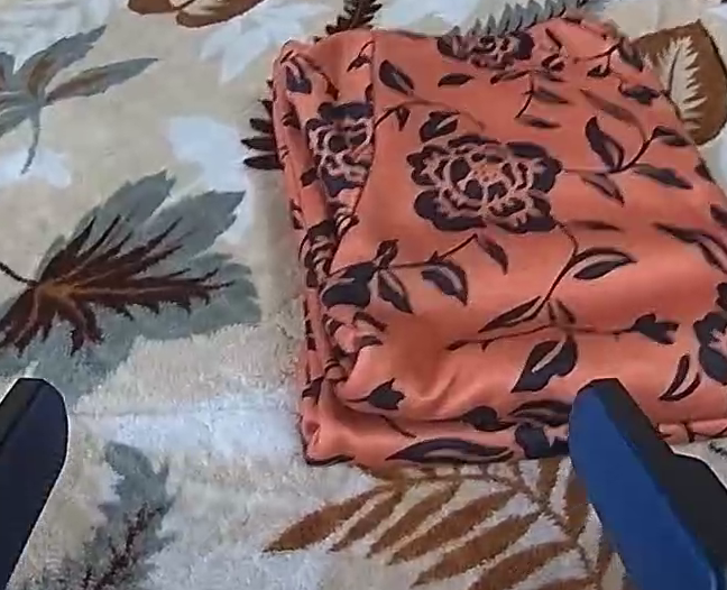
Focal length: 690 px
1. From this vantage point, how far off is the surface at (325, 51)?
14.5 inches.
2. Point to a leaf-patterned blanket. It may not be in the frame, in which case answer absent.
(48, 213)
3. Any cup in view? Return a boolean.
False
